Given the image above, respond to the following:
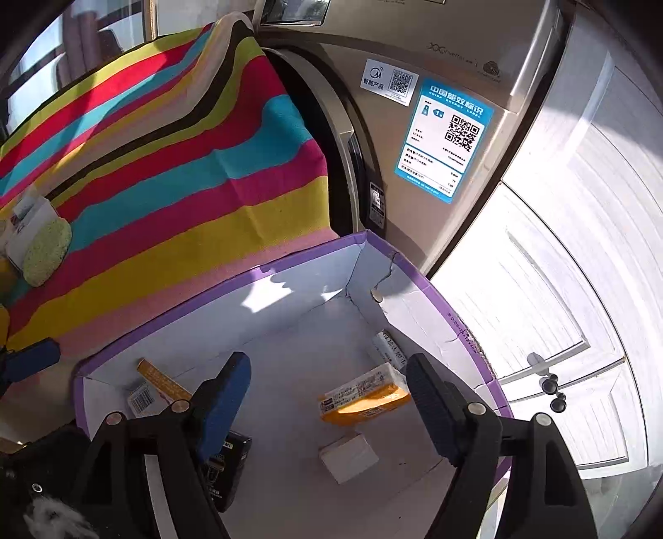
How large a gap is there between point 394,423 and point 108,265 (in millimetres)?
303

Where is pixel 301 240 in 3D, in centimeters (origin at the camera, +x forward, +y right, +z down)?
(17.9, -1.8, -3.0)

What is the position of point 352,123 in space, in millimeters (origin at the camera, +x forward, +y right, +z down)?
(236, 28, -171)

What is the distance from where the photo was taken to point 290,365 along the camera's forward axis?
26.1cm

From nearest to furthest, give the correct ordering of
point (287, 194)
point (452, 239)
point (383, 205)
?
1. point (287, 194)
2. point (383, 205)
3. point (452, 239)

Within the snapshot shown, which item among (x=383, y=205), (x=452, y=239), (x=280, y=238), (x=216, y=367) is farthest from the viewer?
(x=452, y=239)

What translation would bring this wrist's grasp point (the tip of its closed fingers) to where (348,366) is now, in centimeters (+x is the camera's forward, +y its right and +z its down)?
(13.5, 2.1, 5.3)

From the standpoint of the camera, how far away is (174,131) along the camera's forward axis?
256 millimetres

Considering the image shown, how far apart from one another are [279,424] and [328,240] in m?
0.18

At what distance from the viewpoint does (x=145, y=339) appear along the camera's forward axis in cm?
16.1

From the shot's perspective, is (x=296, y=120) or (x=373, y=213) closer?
(x=296, y=120)

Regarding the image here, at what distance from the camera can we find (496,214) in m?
0.24

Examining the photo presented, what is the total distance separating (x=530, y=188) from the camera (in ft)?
0.61

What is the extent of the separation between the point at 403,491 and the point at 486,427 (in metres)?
0.22

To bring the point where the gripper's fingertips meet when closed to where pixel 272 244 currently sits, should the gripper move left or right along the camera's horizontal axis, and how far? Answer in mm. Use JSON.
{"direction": "left", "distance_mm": 38}

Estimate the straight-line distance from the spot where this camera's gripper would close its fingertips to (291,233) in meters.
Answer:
0.09

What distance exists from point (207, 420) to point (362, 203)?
0.30m

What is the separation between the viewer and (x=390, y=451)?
217 mm

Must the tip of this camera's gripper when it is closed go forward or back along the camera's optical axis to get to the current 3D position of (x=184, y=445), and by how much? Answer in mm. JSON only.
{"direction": "back", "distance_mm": 77}

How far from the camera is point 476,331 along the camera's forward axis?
34.4cm

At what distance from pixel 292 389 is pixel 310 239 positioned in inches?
6.17

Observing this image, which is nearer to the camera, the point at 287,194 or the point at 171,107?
the point at 287,194

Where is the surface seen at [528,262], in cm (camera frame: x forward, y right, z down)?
(22.5, 23.2, -2.3)

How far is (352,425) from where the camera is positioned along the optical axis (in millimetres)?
228

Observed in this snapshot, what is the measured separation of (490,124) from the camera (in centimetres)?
14.2

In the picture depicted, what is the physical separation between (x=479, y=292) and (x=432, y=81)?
27.4 centimetres

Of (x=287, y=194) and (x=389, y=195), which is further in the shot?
(x=389, y=195)
